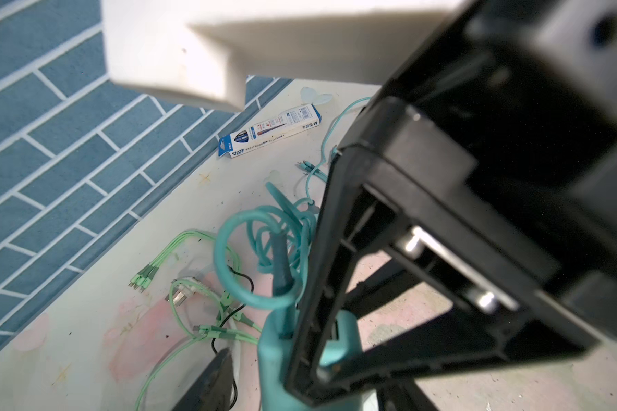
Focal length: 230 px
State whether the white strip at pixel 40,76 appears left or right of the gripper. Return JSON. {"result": "left"}
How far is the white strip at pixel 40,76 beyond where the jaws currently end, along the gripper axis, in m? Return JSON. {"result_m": 0.263}
